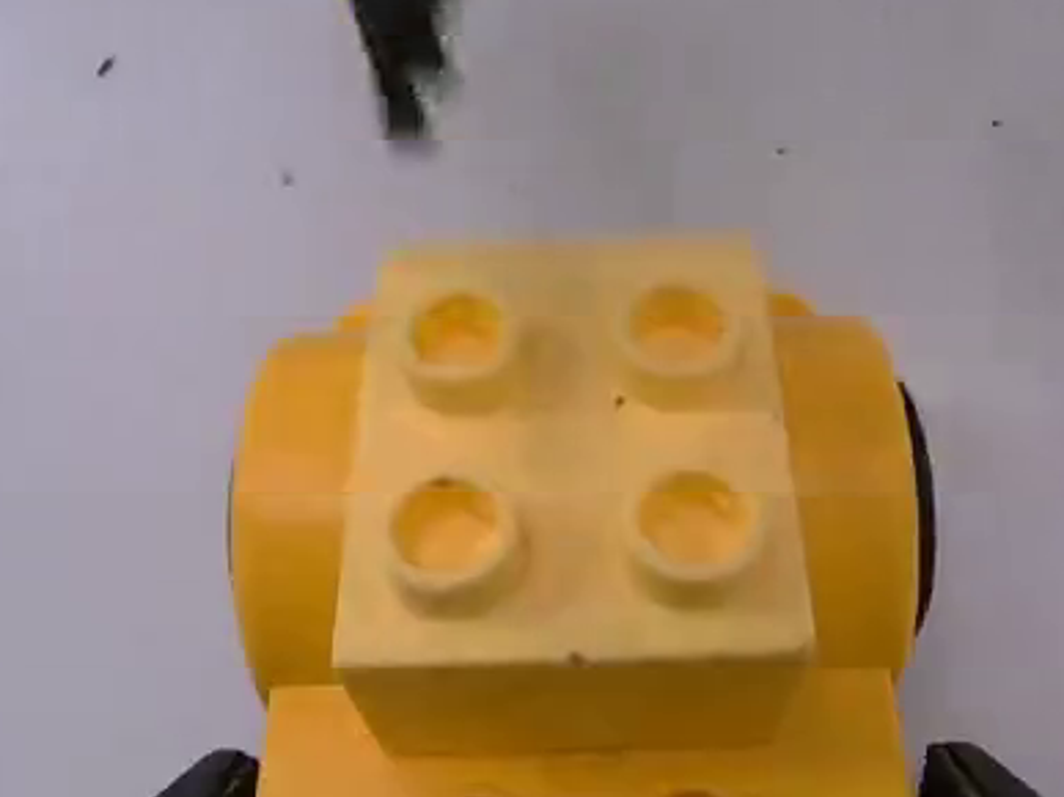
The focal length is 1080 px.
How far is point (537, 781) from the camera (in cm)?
8.2
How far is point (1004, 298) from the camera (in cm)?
13.4
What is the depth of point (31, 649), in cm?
11.3
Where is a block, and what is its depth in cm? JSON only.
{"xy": [575, 553], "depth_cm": 7.5}
